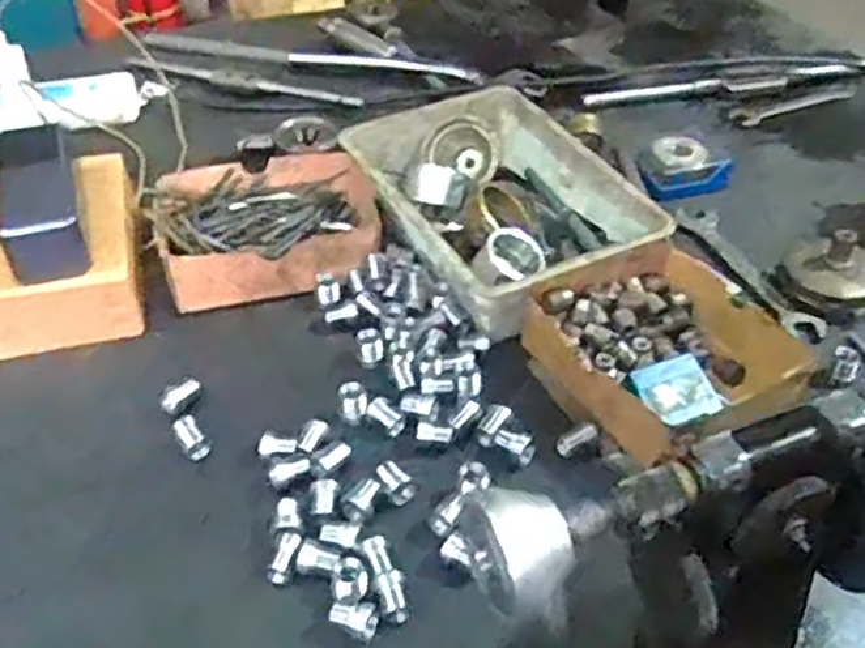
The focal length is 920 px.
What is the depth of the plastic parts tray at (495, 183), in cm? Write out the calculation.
Endpoints: (339, 137), (664, 261)
True span ≈ 28.9 cm
Apparent span = √((664 - 339)² + (261 - 137)²) = 348 px
Distance = focal length · true span / apparent span = 920 · 28.9 / 348 = 76.4 cm
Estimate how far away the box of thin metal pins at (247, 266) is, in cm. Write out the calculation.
Endpoints: (156, 248), (376, 206)
True span ≈ 18.1 cm
Apparent span = √((376 - 156)² + (248 - 206)²) = 224 px
Distance = focal length · true span / apparent span = 920 · 18.1 / 224 = 74.3 cm
